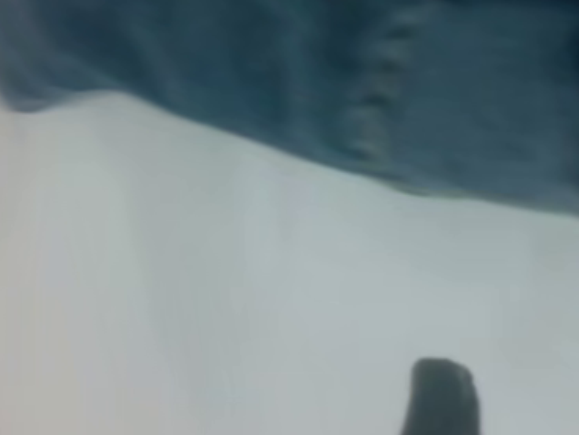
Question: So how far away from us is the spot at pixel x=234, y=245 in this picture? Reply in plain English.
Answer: It's 33.4cm away.

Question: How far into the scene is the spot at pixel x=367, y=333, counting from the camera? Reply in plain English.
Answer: The camera is 29.3cm from the spot at pixel x=367, y=333.

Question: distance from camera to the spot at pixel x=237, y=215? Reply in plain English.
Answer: Its depth is about 33.2cm.

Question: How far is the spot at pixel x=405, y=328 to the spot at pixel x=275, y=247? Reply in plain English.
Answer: Estimated: 5.8cm.

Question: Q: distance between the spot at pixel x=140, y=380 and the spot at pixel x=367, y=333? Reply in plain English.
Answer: The distance is about 12.8cm.

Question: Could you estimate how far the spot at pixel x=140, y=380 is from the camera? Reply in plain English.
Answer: Maybe 38.7cm.

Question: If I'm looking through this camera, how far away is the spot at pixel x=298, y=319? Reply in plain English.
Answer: Somewhere near 31.4cm.

